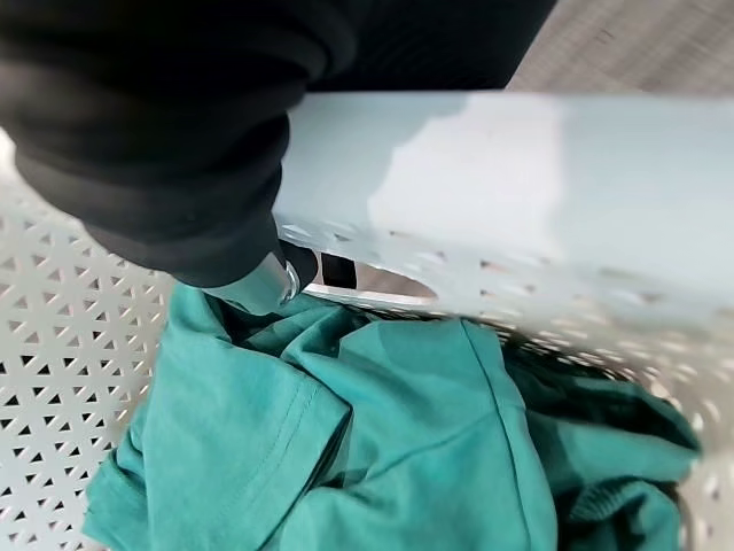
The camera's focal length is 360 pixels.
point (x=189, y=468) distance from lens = 15.3 cm
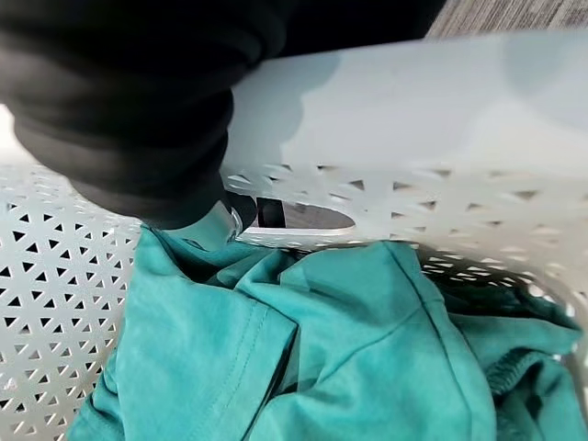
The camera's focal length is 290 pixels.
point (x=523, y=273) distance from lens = 11.6 cm
